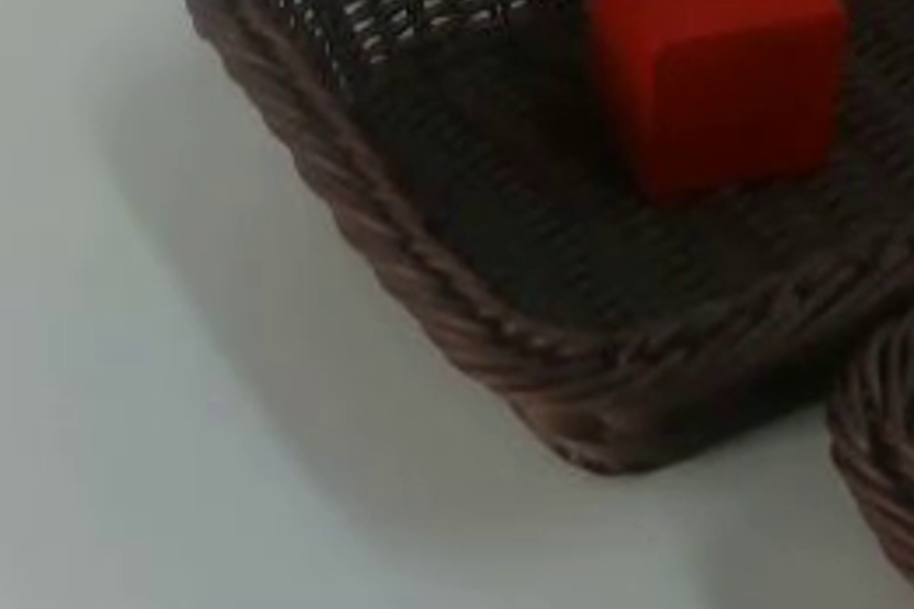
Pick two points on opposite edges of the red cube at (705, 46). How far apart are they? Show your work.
True span ≈ 6.2 cm
Opposite edges: (598, 66), (846, 22)
Apparent span = √((846 − 598)² + (66 − 22)²) = 252 px
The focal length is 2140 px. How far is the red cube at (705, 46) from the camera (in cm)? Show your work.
Distance from the camera = focal length × true span / apparent span = 2140 × 6.2 / 252 = 52.7 cm
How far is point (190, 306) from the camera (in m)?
0.540
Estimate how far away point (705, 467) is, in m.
0.504
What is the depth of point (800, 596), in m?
0.479
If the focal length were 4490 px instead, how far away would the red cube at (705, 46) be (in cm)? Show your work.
Distance from the camera = focal length × true span / apparent span = 4490 × 6.2 / 252 = 110.5 cm
